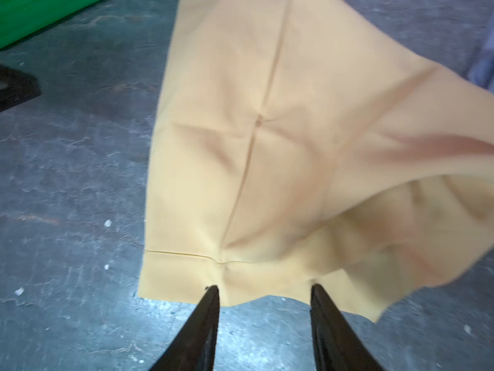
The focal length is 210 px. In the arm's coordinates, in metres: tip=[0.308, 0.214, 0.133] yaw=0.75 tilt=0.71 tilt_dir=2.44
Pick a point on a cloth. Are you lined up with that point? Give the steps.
Cloth: pixel (278, 116)
Where the gripper would land if it went straight down: (273, 270)
Gap right in the image ≈ 0.007 m
Gap up in the image ≈ 0.131 m
Image right, in the arm's axes = (cos(yaw), sin(yaw)) = (cos(0.75), sin(0.75)) = (0.732, 0.682)
Image up, in the arm's axes = (-sin(yaw), cos(yaw)) = (-0.682, 0.732)
Move = gap right · image right + gap up · image up = 0.007 · (0.732, 0.682) + 0.131 · (-0.682, 0.732) = (-0.084, 0.101) m
New position = tip + move = (0.308, 0.214) + (-0.084, 0.101) = (0.224, 0.315) m
Distance to move = √((-0.084)² + 0.101²) = 0.131 m
Lined up (within 0.02 m)? 0.131 ≥ 0.02, so no
